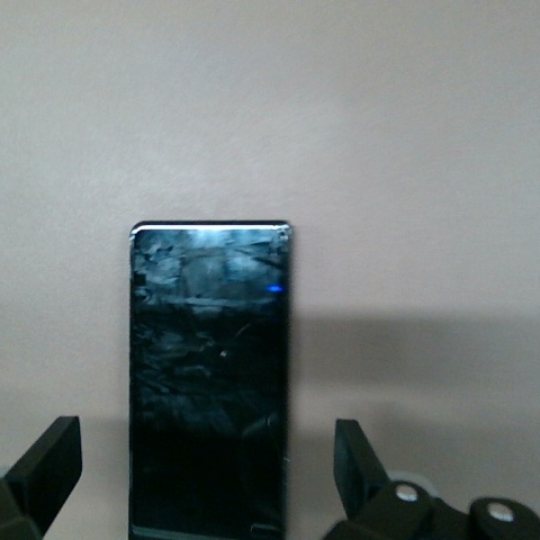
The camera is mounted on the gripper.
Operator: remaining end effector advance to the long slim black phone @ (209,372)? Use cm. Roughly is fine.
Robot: about 4 centimeters
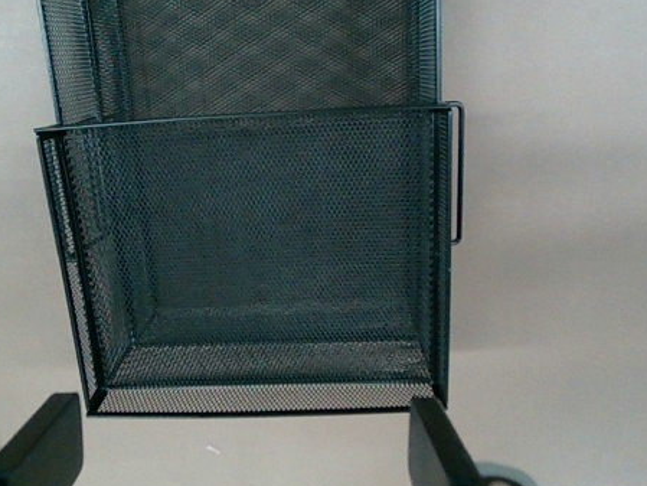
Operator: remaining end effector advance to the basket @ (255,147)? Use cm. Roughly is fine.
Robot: about 32 centimeters
